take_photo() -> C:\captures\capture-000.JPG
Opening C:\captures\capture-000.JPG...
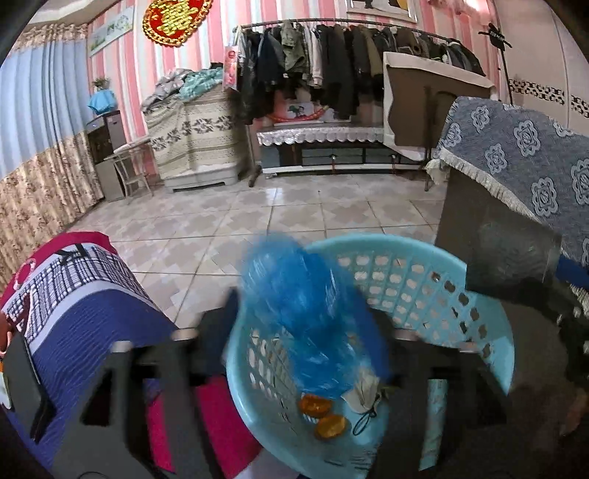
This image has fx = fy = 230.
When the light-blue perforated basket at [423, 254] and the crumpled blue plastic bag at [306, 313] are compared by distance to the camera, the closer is the crumpled blue plastic bag.
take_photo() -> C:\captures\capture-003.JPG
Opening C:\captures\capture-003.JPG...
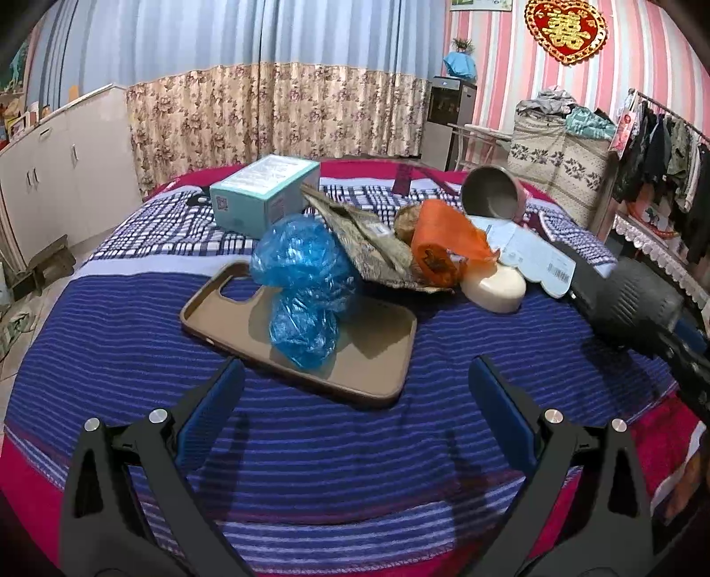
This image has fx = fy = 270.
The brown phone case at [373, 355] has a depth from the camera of 15.5 cm.
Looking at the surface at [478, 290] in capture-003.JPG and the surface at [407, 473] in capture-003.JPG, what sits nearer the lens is the surface at [407, 473] in capture-003.JPG.
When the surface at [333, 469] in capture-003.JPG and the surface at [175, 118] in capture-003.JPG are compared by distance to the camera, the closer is the surface at [333, 469] in capture-003.JPG.
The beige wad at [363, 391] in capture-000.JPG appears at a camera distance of 24.6 cm.
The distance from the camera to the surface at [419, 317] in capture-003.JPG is 18.4 cm.
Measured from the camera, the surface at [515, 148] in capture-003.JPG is 165.8 cm away.
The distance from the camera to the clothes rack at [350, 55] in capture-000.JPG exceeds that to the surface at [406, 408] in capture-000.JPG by 116.8 cm.
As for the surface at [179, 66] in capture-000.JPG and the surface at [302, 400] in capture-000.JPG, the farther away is the surface at [179, 66] in capture-000.JPG.
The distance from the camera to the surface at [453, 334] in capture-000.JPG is 19.7 cm.
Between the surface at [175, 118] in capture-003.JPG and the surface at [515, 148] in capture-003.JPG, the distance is 258.0 cm.
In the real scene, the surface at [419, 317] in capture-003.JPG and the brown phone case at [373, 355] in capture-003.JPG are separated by 4.8 cm, point to point.
